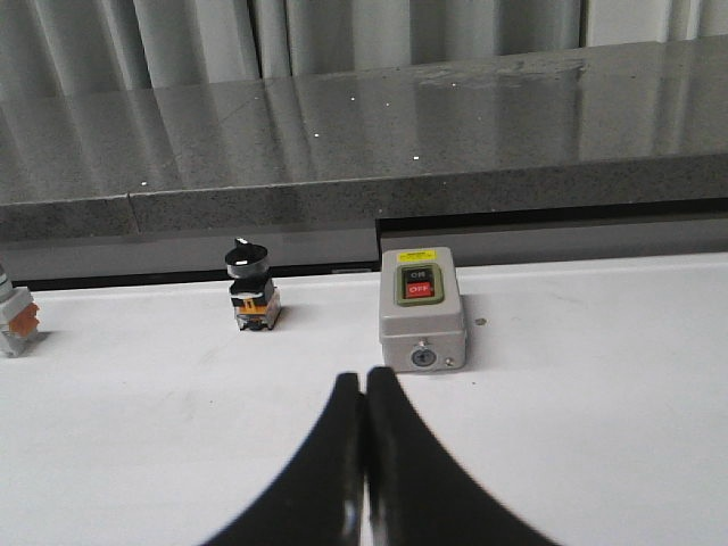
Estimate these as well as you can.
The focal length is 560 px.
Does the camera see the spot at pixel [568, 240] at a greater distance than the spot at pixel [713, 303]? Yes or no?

Yes

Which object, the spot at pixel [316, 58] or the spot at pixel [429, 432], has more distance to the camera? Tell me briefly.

The spot at pixel [316, 58] lies farther out.

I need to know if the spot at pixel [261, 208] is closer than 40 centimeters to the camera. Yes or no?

No

